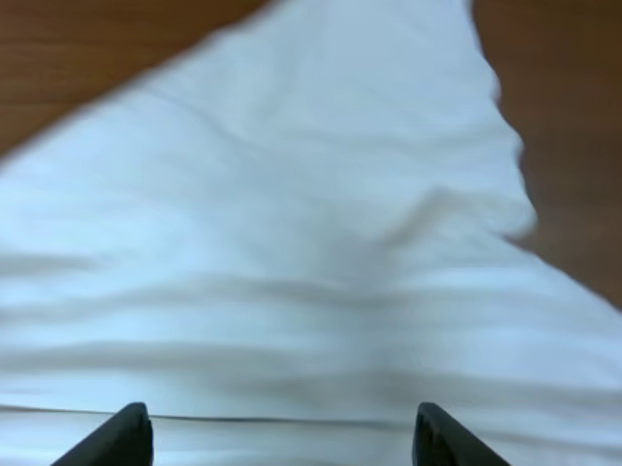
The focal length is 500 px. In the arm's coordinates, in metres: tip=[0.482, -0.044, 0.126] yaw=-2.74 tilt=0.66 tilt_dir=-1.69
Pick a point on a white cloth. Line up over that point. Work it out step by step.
White cloth: at (230, 256)
Where the gripper would land: (172, 355)
Offset right in the picture ≈ 0.025 m
Offset up in the picture ≈ 0.046 m
Picture right, in the arm's axes = (cos(yaw), sin(yaw)) = (cos(-2.74), sin(-2.74)) = (-0.920, -0.391)
Picture up, in the arm's axes = (-sin(yaw), cos(yaw)) = (0.391, -0.920)
Move = offset right × picture right + offset up × picture up = 0.025 × (-0.920, -0.391) + 0.046 × (0.391, -0.920) = (-0.005, -0.052) m
Goal = tip + move = (0.482, -0.044) + (-0.005, -0.052) = (0.477, -0.096) m
Distance to move = √((-0.005)² + (-0.052)²) = 0.052 m
Lined up to begin with (within 0.02 m)? 0.052 ≥ 0.02, so no
